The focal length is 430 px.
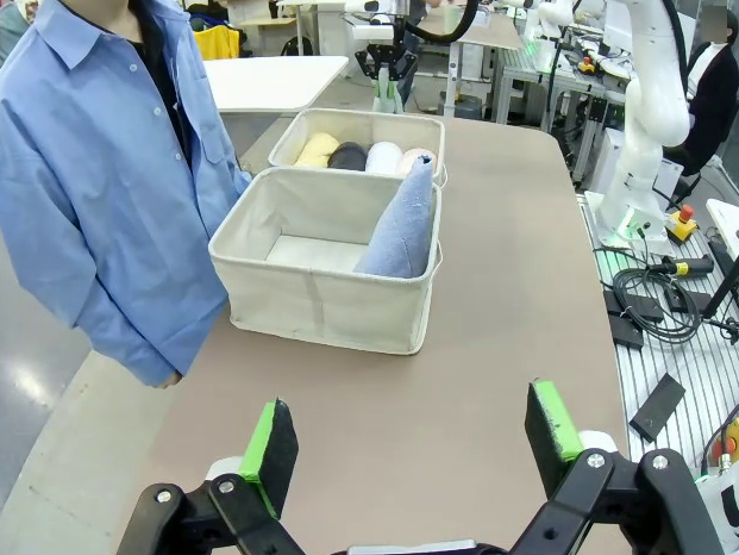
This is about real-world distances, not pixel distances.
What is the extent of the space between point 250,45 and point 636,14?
4.418 metres

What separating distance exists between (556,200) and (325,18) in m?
3.668

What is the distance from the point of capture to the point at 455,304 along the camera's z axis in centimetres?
64.0

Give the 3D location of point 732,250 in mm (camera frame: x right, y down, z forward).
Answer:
(957, -72, 846)

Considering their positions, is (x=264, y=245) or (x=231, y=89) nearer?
(x=264, y=245)

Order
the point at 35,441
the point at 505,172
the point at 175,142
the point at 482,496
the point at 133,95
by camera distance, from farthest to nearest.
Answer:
the point at 35,441
the point at 505,172
the point at 175,142
the point at 133,95
the point at 482,496

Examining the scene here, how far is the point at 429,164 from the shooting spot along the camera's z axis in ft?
1.801

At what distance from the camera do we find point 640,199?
2.990 ft

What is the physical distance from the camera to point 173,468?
17.54 inches

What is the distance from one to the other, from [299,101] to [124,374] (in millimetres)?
1241

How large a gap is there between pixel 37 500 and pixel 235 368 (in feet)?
4.419

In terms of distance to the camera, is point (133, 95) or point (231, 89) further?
point (231, 89)

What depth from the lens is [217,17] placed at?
3.939 m

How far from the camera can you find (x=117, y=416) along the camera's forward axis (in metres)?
1.378

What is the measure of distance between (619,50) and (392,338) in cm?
254.1

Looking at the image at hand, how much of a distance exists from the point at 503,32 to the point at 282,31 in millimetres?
2723

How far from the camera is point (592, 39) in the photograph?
2.580m

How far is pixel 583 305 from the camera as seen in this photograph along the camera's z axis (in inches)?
25.14

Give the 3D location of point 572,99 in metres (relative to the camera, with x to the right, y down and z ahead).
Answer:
(1.446, -1.262, 2.650)

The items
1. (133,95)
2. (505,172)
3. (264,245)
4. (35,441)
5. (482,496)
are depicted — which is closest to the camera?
(482,496)

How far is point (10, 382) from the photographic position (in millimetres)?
1462

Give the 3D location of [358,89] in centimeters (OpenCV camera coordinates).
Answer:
(-10.3, -187.5, 404.2)

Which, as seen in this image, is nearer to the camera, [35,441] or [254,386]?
[254,386]
